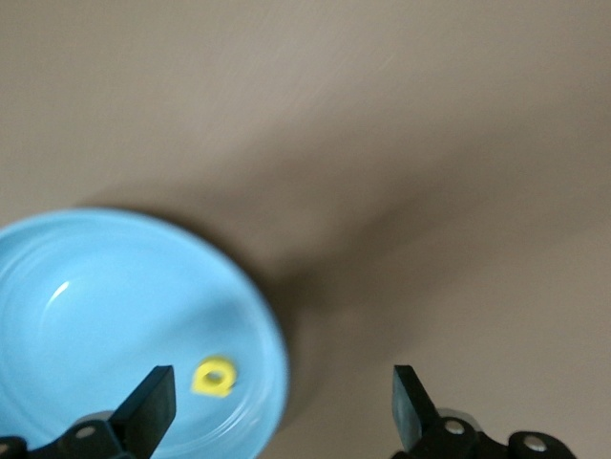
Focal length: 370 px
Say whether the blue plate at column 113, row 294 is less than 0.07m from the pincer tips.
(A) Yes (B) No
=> B
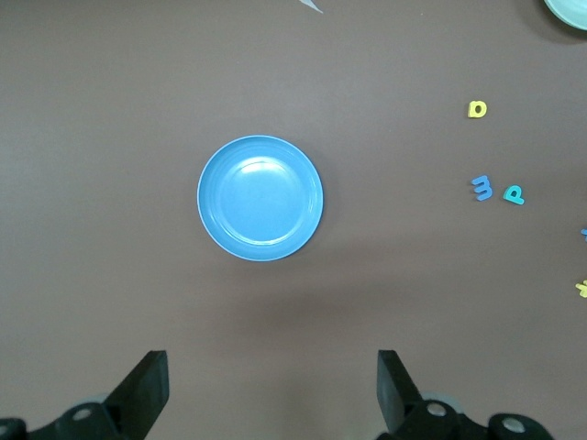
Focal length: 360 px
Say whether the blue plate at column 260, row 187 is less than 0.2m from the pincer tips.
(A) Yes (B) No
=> B
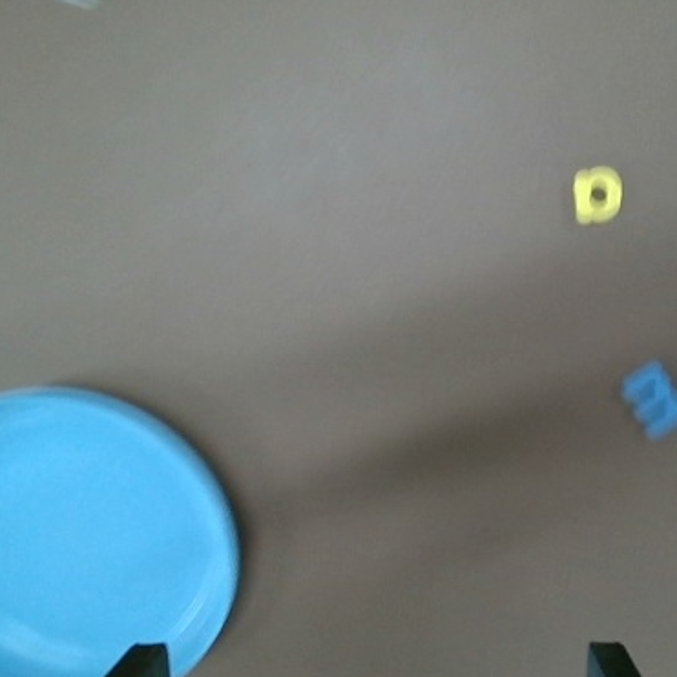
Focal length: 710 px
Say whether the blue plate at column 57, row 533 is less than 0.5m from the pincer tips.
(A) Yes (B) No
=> A
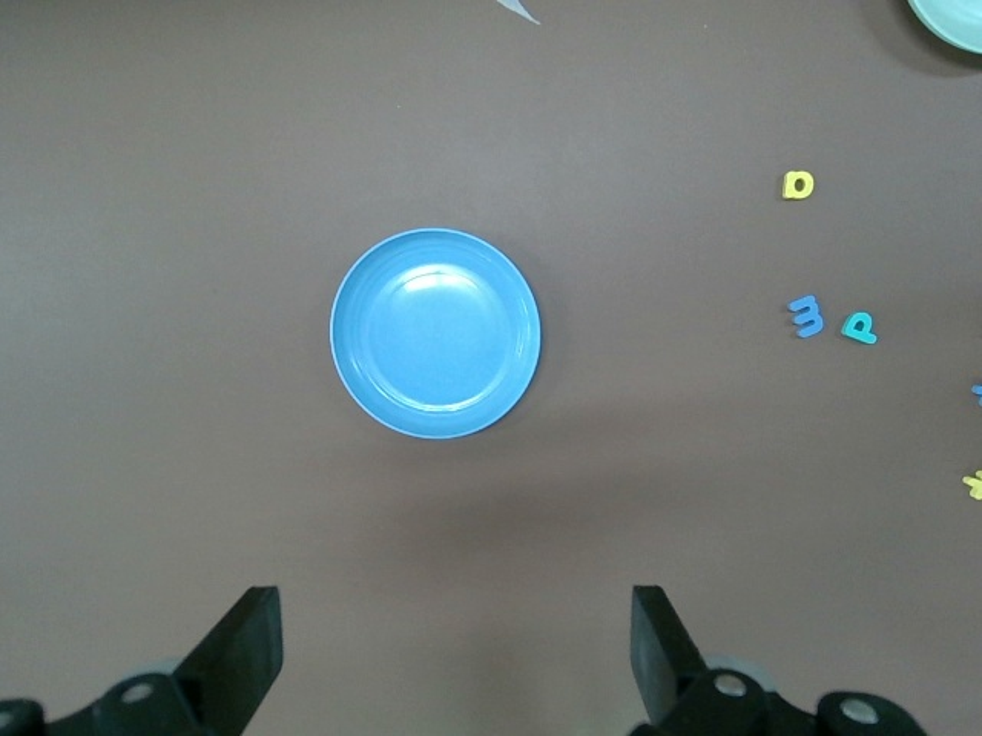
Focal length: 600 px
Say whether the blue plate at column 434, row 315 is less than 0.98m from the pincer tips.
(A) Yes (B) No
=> A
